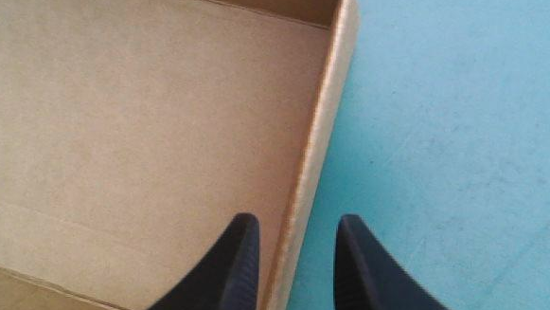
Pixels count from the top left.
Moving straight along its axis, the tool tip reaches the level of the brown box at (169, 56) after 6.2 inches.
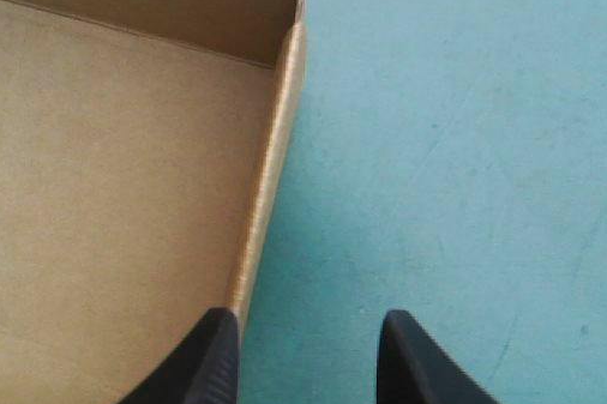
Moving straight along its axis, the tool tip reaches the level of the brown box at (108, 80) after 6.5 inches.
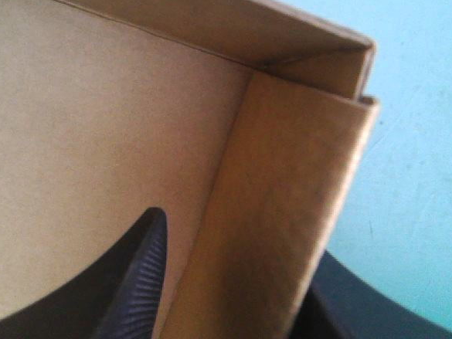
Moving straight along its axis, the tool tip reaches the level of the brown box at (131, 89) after 2.7 inches.
